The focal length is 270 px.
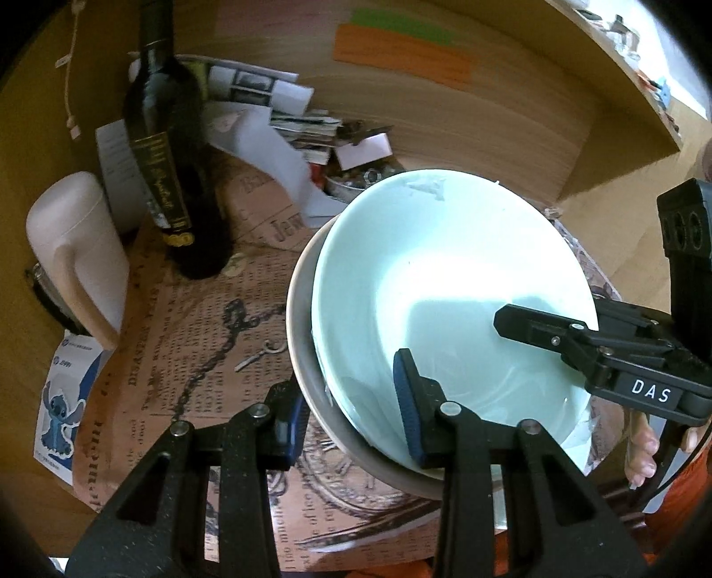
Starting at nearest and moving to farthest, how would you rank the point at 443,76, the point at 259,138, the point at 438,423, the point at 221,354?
the point at 438,423 → the point at 221,354 → the point at 259,138 → the point at 443,76

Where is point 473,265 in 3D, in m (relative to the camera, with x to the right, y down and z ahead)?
(0.073, -0.013, 0.159)

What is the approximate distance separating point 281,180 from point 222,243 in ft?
0.302

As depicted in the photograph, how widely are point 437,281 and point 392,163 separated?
0.335 m

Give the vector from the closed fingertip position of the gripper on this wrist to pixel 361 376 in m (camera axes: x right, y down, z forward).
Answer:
(0.002, 0.002, -0.023)

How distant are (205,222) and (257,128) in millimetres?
110

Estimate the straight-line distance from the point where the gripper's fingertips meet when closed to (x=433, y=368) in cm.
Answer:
4.3

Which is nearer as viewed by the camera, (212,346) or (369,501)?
(369,501)

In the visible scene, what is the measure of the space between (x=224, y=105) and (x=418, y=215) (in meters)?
0.232

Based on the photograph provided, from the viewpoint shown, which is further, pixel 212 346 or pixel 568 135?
pixel 568 135

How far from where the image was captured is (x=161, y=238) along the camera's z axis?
0.249 meters

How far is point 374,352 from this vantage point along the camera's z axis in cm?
12.9

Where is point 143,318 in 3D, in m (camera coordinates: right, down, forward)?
(-0.215, 0.032, 0.214)

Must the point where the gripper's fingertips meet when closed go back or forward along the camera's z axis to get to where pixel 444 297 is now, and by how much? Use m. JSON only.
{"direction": "forward", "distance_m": 0.024}

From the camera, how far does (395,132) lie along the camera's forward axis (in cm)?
38.4

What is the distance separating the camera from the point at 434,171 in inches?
5.15

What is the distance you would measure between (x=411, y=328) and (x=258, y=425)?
9.8 cm

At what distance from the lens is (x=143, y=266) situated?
0.222 meters

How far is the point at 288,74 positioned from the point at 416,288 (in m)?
0.238

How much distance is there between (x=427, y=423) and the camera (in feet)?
0.242

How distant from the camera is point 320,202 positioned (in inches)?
13.18

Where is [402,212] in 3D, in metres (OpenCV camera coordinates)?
(0.024, -0.039, 0.137)

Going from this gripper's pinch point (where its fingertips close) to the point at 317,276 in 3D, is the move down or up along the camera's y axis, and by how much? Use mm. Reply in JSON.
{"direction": "up", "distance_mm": 38}

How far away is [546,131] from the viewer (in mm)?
364

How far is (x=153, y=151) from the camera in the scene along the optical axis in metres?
0.146

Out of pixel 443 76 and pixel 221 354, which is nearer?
pixel 221 354

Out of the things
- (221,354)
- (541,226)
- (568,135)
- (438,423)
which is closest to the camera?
(438,423)
